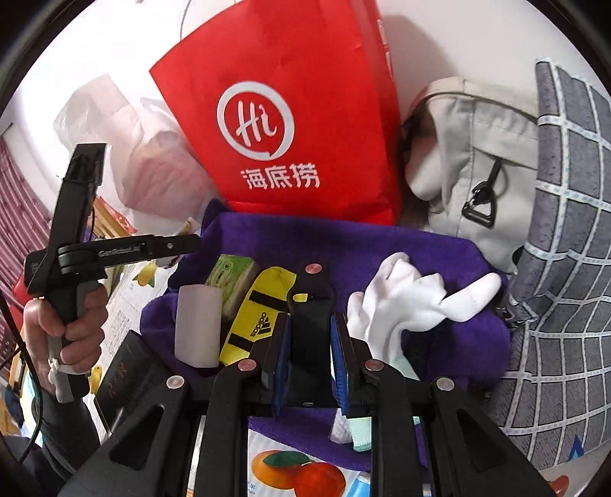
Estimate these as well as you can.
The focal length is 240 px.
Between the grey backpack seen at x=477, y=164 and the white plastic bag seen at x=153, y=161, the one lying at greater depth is the white plastic bag.
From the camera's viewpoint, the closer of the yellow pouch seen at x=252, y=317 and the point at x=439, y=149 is the point at x=439, y=149.
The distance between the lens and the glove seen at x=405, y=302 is 15.9 centimeters.
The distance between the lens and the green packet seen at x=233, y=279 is 24.9 centimeters.
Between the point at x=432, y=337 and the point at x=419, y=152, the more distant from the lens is the point at x=419, y=152.
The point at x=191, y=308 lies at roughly 20.5 centimeters from the camera.
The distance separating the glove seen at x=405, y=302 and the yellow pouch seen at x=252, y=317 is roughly 13.7 centimeters.
